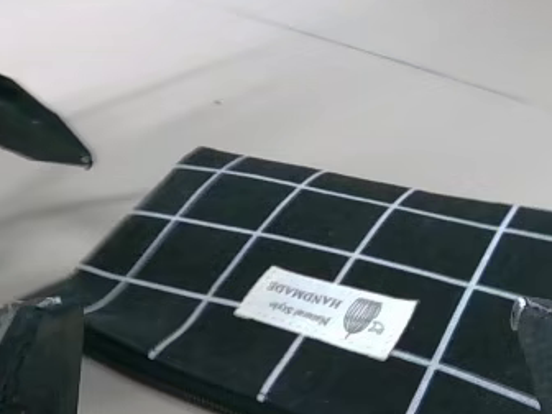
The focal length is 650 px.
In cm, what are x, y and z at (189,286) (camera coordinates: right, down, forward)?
(-3.0, 2.8, 22.4)

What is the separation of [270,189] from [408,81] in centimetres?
12.5

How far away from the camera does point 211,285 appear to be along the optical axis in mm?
222

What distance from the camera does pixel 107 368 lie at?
0.215 meters

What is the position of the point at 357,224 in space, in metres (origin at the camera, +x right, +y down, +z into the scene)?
(0.029, 0.007, 0.238)

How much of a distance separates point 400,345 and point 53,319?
12.6 cm

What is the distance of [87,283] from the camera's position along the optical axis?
0.238m

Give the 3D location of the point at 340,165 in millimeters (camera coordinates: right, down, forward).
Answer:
(28, -18, 288)

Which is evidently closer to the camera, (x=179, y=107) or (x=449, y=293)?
(x=449, y=293)

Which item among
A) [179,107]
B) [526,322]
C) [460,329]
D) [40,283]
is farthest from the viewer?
[179,107]

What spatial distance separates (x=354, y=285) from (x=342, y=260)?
1.3cm

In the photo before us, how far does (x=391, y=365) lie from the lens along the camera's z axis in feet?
0.602

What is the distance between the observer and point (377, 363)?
7.27 inches

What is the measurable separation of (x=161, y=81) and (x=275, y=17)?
100mm

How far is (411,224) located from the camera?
0.766 ft

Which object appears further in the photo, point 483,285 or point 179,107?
point 179,107

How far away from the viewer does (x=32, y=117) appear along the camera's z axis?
0.744ft

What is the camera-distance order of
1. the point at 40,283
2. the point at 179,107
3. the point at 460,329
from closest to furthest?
the point at 460,329, the point at 40,283, the point at 179,107

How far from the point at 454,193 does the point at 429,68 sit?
0.385 feet

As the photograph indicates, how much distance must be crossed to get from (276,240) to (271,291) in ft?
0.087

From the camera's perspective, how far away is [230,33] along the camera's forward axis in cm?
42.9

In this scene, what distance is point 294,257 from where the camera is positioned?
0.228 metres

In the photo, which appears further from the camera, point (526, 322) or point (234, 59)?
point (234, 59)
